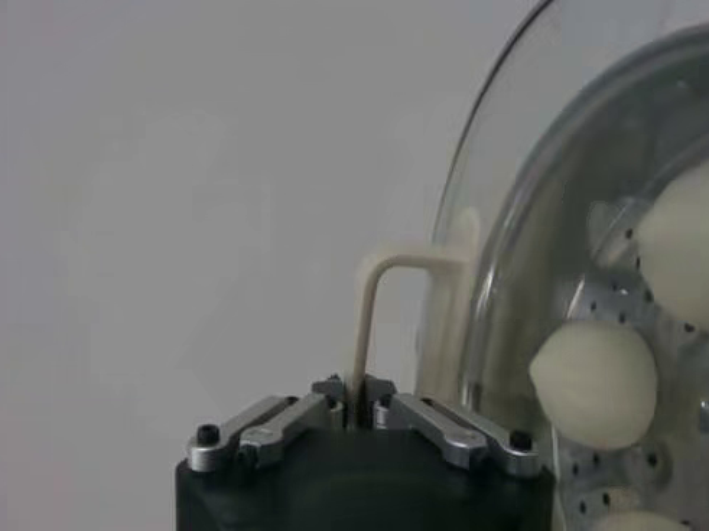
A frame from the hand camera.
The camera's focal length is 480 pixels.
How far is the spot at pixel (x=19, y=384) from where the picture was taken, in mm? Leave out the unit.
504
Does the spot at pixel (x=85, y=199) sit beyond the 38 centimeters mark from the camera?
Yes.
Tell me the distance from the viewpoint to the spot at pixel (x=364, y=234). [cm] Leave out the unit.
50.9
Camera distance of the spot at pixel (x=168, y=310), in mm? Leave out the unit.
504
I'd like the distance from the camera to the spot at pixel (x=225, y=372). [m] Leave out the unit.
0.523
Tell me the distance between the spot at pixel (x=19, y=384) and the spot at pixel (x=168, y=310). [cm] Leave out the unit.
18.8
